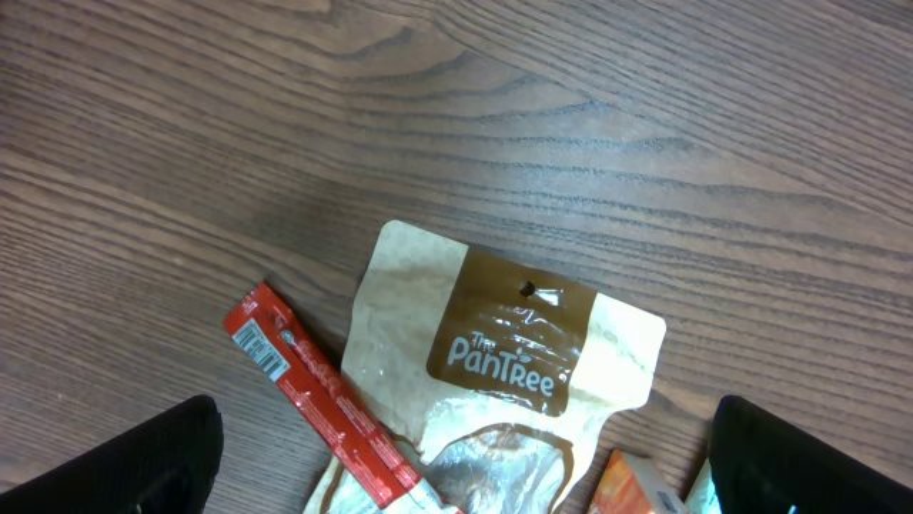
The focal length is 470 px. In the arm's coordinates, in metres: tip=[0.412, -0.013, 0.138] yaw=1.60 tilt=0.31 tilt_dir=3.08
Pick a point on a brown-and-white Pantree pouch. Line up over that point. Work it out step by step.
Brown-and-white Pantree pouch: at (495, 359)
Where the gripper would land: (448, 289)
Error right in the image ≈ 0.022 m
Error up in the image ≈ -0.032 m
Image right, in the arm's axes = (cos(yaw), sin(yaw)) = (cos(1.60), sin(1.60)) = (-0.029, 1.000)
Image up, in the arm's axes = (-sin(yaw), cos(yaw)) = (-1.000, -0.029)
Move = error right × image right + error up × image up = 0.022 × (-0.029, 1.000) + (-0.032) × (-1.000, -0.029) = (0.031, 0.023) m
Goal = tip + move = (0.412, -0.013) + (0.031, 0.023) = (0.443, 0.010) m
Length of the move = √(0.031² + 0.023²) = 0.039 m
Already lined up (within 0.02 m)? 0.039 ≥ 0.02, so no
